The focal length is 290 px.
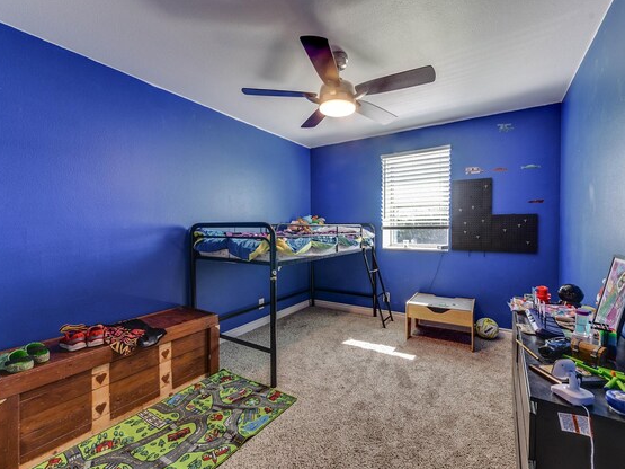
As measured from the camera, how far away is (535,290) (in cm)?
186

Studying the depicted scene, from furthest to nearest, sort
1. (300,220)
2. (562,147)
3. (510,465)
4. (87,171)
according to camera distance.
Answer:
(300,220) > (562,147) > (87,171) > (510,465)

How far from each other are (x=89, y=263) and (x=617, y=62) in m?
3.48

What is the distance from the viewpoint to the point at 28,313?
1929 millimetres

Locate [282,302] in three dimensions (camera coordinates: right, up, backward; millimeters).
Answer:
(-406, -944, -3992)

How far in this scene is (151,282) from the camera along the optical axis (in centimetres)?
256

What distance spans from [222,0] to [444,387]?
2931 mm

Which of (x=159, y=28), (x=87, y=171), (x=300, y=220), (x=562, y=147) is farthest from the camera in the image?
(x=300, y=220)

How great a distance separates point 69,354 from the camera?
174cm

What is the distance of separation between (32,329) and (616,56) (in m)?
3.75

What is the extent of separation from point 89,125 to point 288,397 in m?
2.47

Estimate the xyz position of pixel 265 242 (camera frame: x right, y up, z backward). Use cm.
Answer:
(-37, -7, -235)

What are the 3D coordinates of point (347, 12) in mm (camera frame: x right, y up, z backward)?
(207, 1276, -1655)

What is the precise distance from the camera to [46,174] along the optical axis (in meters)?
2.02

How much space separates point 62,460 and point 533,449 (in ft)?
7.32

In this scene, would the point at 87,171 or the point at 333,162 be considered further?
the point at 333,162

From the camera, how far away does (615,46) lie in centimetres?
143

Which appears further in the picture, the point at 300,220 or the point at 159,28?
the point at 300,220

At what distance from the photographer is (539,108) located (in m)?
2.84

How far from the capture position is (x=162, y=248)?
105 inches

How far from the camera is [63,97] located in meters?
2.09

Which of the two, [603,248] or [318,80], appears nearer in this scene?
[603,248]

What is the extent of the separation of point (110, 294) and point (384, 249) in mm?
2988
